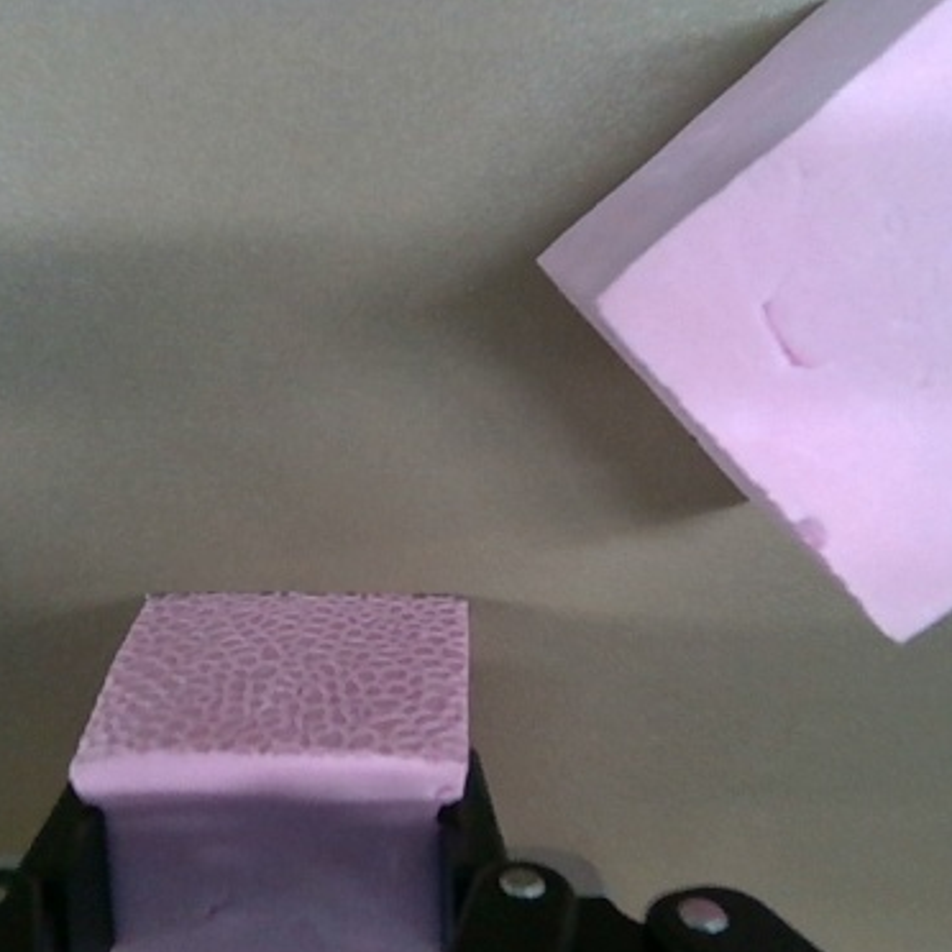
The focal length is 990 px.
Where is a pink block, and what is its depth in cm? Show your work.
Position in the image: (275, 748)
Edge pixels: (108, 817), (433, 817)
Size in the image = 433 - 108 = 325 px
Actual size ≈ 4.4 cm
Depth = focal length * actual size / size in the image = 990 * 4.4 / 325 = 13.4 cm
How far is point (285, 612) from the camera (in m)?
0.18
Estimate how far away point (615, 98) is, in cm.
16.2
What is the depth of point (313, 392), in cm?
17.7
